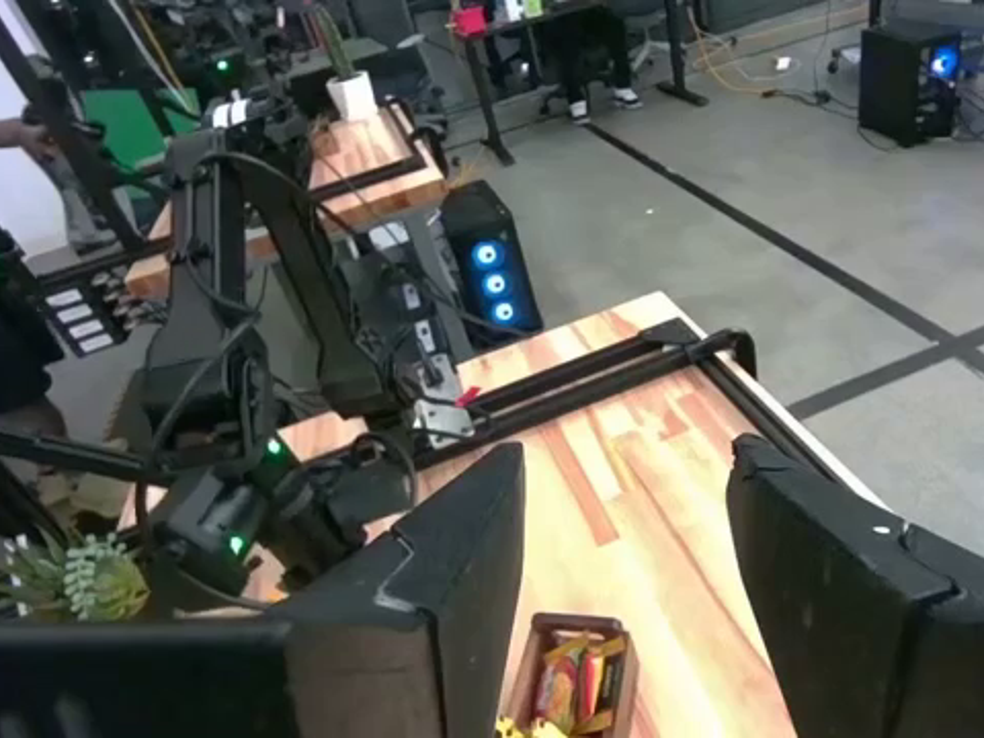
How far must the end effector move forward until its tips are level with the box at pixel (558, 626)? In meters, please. To be level with the box at pixel (558, 626), the gripper must still advance 0.307 m.
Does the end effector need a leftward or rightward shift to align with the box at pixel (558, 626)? With the gripper as reference, the box at pixel (558, 626) sits to the left.
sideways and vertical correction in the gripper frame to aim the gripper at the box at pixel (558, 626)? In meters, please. In the end effector's frame, pointing the fingers straight at the box at pixel (558, 626) calls for a shift of 0.024 m left and 0.308 m down.
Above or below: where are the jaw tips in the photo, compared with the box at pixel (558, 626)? The jaw tips appear above the box at pixel (558, 626) in the photo.
